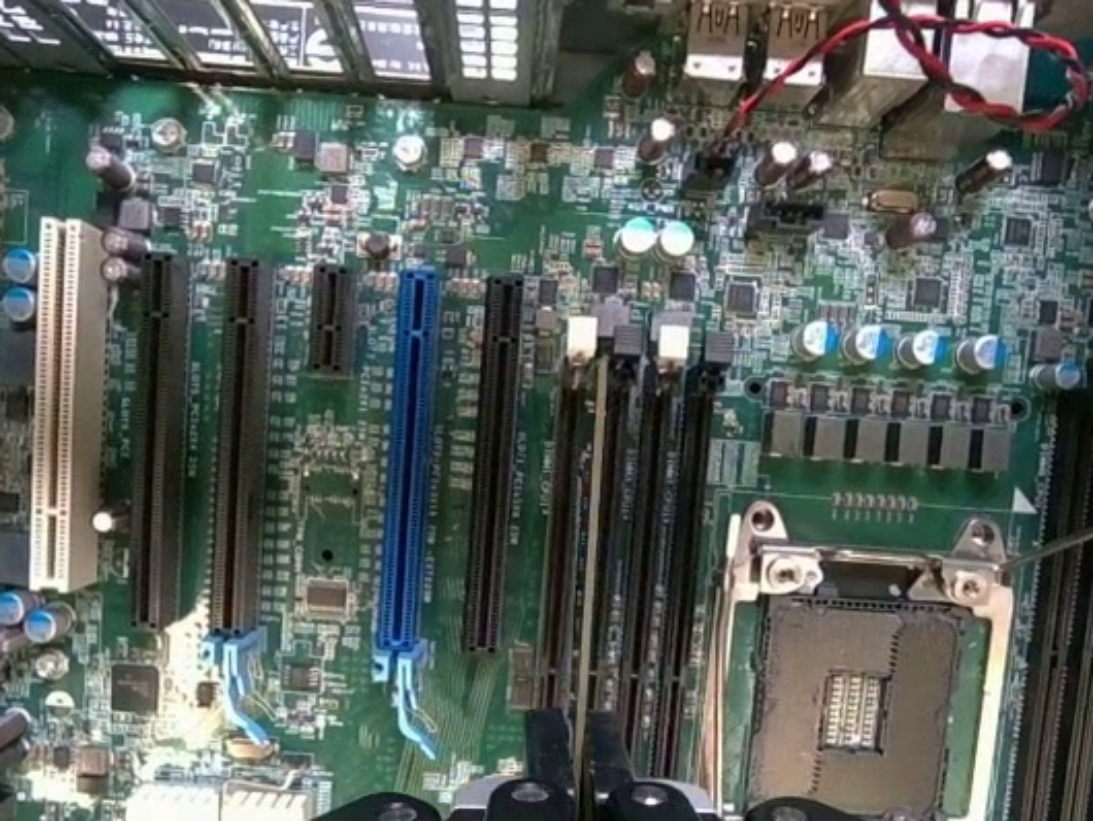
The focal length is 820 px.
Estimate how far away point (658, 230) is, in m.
0.196
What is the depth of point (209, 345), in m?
0.196
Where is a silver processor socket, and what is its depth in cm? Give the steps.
Pixel: (869, 683)
Edges: (719, 643), (1004, 675)
Apparent size = √((1004 - 719)² + (675 - 643)²) = 287 px
Real size ≈ 7.4 cm
Distance = focal length · real size / apparent size = 820 · 7.4 / 287 = 21.1 cm
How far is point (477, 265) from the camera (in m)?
0.196
